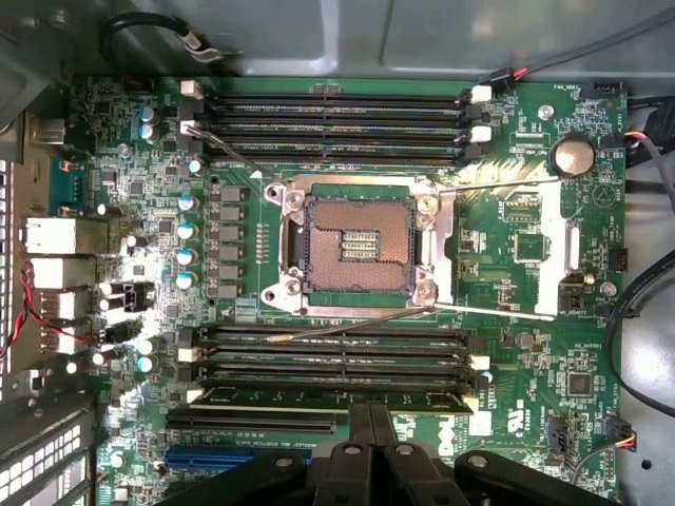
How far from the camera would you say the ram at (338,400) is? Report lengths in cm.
The distance between the lens and the ram at (338,400) is 20.8cm.

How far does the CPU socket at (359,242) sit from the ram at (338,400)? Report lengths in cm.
The estimated distance from the CPU socket at (359,242) to the ram at (338,400) is 8.2cm.

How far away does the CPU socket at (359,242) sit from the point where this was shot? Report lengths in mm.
The CPU socket at (359,242) sits 226mm from the camera.

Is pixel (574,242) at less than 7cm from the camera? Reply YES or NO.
NO

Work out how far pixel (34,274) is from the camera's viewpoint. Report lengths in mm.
The z-distance from the camera to pixel (34,274) is 202mm.

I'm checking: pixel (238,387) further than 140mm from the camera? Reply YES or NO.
YES

